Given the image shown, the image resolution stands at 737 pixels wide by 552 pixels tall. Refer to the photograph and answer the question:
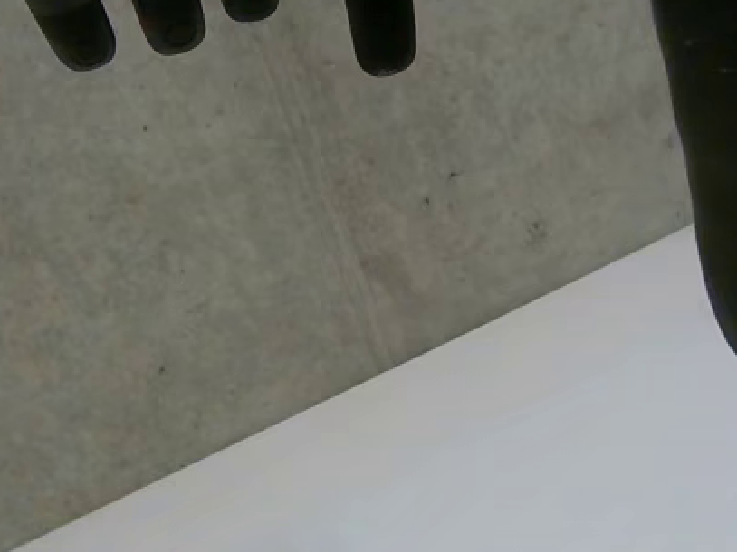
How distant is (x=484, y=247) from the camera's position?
2.527 feet

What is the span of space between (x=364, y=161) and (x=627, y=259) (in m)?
0.331

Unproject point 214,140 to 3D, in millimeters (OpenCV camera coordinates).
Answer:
(-144, -128, 663)

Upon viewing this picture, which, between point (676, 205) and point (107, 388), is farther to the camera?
point (676, 205)

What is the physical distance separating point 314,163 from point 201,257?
141mm

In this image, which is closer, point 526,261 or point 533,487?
point 533,487

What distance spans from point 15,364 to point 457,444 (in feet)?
1.311

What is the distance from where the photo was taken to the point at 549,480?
0.501 metres

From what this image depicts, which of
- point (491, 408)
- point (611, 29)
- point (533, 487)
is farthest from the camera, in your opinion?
point (611, 29)

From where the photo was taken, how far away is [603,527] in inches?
17.39

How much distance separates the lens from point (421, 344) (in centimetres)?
76.7

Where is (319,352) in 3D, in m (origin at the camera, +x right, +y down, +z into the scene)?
(-0.050, 0.077, 0.735)

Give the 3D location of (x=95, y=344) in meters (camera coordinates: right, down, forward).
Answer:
(-0.253, 0.063, 0.667)

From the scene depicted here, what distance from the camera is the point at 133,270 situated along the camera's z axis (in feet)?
2.177

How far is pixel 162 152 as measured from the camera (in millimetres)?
651

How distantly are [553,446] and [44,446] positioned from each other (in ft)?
1.505

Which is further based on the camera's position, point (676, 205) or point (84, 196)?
point (676, 205)

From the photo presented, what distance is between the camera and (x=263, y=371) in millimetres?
720

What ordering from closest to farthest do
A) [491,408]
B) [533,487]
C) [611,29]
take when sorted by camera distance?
[533,487]
[491,408]
[611,29]

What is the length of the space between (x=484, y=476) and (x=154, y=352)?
1.100 feet

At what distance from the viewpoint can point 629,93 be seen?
0.791 m

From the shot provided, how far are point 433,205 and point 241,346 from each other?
0.243m

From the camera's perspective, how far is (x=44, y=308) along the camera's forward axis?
647 mm
